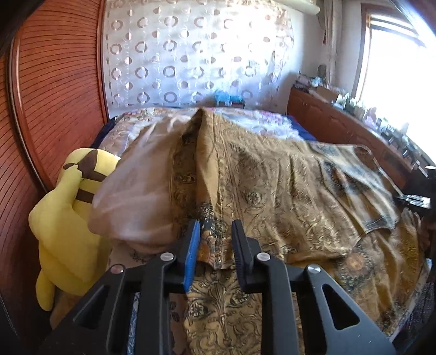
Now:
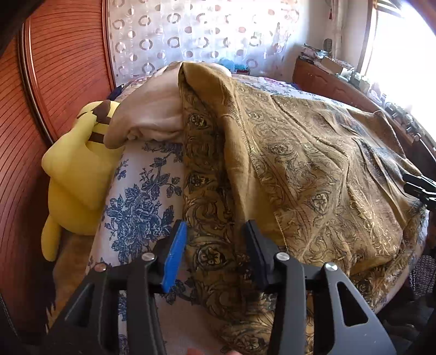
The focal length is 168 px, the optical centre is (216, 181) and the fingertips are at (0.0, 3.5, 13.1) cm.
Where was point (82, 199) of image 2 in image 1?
[72, 270]
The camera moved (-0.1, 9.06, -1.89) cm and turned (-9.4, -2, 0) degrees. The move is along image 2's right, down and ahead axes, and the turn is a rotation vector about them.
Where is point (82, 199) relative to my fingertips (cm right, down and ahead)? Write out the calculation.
Match in image 1: (72, 270)
Lens distortion: too large to triangulate
Depth: about 23.6 cm
Right of the camera: about -24.7 cm
Down from the camera: about 3.2 cm
From the fingertips = (right, down, depth) - fingertips = (-24.7, 3.2, 23.6) - (0.0, 3.5, 13.1) = (-24.7, -0.3, 10.5) cm
Between the fingers? no
